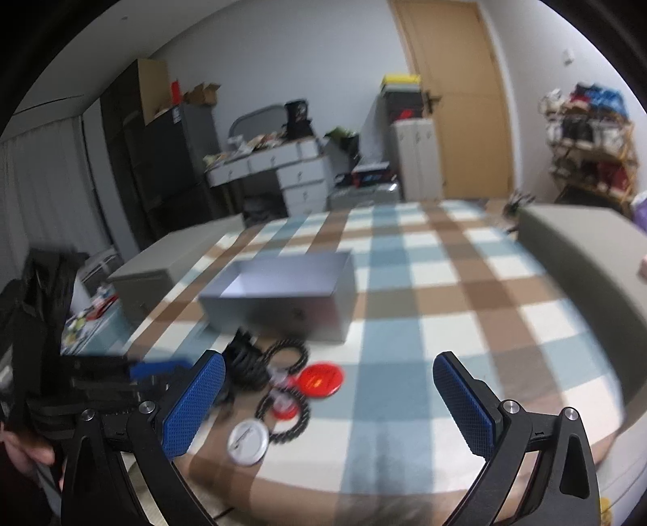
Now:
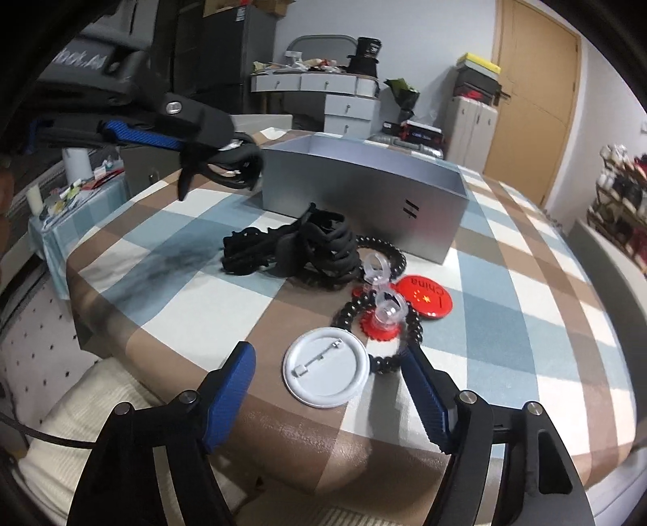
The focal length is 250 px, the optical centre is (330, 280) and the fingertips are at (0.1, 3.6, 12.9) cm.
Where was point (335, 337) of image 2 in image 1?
[249, 425]
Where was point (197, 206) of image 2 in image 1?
[174, 341]
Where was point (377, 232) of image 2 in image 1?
[288, 334]
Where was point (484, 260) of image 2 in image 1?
[392, 319]
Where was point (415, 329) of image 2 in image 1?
[304, 410]
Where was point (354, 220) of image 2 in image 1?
[272, 329]
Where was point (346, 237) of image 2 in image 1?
[246, 359]
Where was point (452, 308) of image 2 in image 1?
[343, 383]
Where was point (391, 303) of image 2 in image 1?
[283, 396]
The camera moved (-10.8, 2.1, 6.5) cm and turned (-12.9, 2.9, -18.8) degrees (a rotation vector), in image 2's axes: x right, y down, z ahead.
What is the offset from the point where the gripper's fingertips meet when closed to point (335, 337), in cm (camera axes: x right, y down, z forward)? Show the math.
Match in image 1: (249, 425)
Lens distortion: too large to triangulate
Depth ~ 13.1 cm
Right of the camera = (x - centre x) * depth / focal length = (335 - 330) * 13.1 / 250 = 0.3 cm
Down from the camera = (y - centre y) * depth / focal length = (337 - 280) * 13.1 / 250 = 3.0 cm
From the fingertips = (right, down, depth) - fingertips = (0.3, 3.0, 13.1) - (0.1, 3.6, 12.9) = (0.2, -0.6, 0.2) cm
Between the fingers? yes
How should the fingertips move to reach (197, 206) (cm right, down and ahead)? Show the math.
Match in image 1: (174, 341)
Lens distortion: too large to triangulate
Depth ~ 24.0 cm
Right of the camera ~ -14.8 cm
Down from the camera ~ -8.2 cm
From the fingertips = (right, down, depth) - fingertips = (-14.8, -8.2, 24.0) - (0.1, 3.6, 12.9) = (-14.9, -11.8, 11.1) cm
Between the fingers? no
